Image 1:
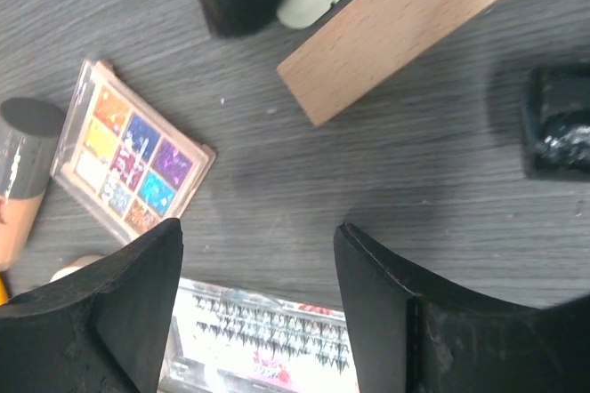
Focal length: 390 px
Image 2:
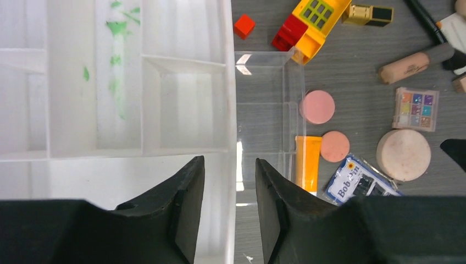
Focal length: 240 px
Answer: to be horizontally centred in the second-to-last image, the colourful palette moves right.
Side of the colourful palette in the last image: right.
